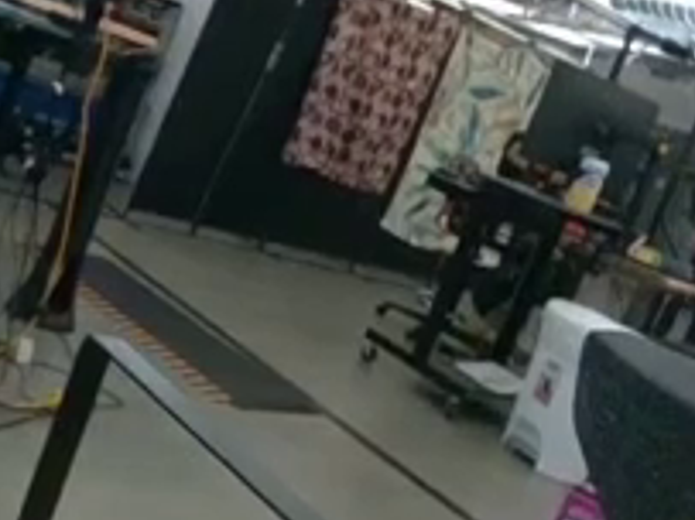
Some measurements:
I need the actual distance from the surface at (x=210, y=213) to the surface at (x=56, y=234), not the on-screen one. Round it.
1.8 m.
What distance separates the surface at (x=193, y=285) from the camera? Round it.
4.4 m.
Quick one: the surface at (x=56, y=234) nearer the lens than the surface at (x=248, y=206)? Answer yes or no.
Yes.
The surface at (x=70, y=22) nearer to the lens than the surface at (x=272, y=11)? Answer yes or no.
Yes.
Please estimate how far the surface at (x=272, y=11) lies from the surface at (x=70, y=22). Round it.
2.1 m.
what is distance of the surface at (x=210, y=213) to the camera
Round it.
5.0 m.
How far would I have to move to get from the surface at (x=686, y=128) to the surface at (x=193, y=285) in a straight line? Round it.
2.2 m.
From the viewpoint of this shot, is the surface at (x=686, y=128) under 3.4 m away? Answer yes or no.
No.
